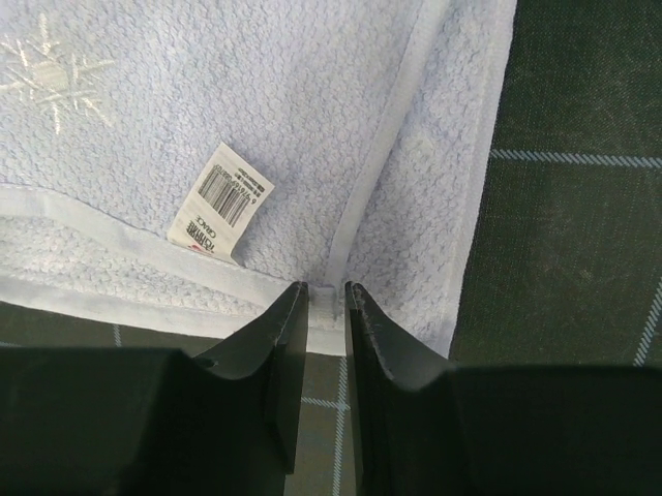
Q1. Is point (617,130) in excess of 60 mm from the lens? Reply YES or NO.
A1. YES.

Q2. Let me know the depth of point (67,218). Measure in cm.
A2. The range from the camera to point (67,218) is 17 cm.

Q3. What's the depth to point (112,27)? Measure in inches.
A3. The distance between the lens and point (112,27) is 5 in.

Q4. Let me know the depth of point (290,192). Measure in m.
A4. Point (290,192) lies at roughly 0.14 m from the camera.

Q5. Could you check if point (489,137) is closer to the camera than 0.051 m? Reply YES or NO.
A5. NO.

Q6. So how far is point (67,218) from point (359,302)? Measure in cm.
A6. The estimated distance from point (359,302) to point (67,218) is 13 cm.

